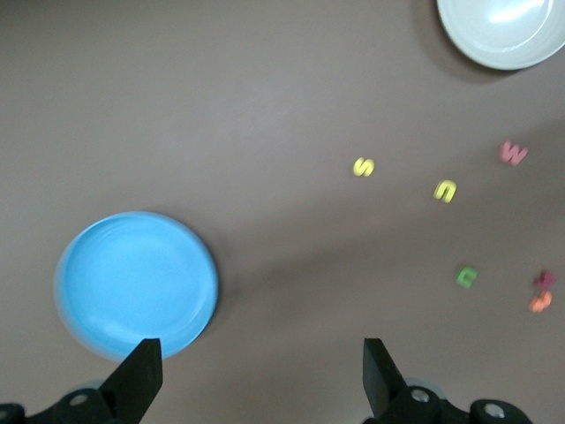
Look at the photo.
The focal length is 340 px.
Q: From the tips of the fingers, how far is it to the blue plate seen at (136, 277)?
A) 64 millimetres
B) 197 millimetres
C) 112 millimetres
D) 344 millimetres
A: D
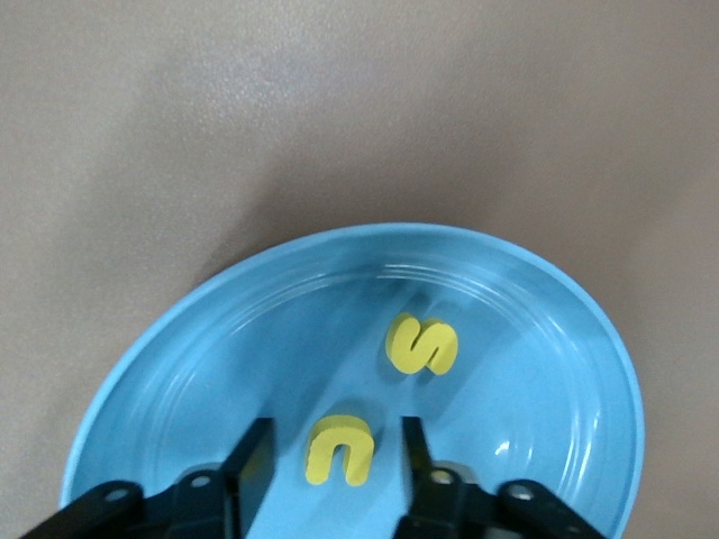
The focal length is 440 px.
Q: From the tips of the fingers, how far is it to the blue plate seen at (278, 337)?
A) 49 millimetres
B) 25 millimetres
C) 97 millimetres
A: A
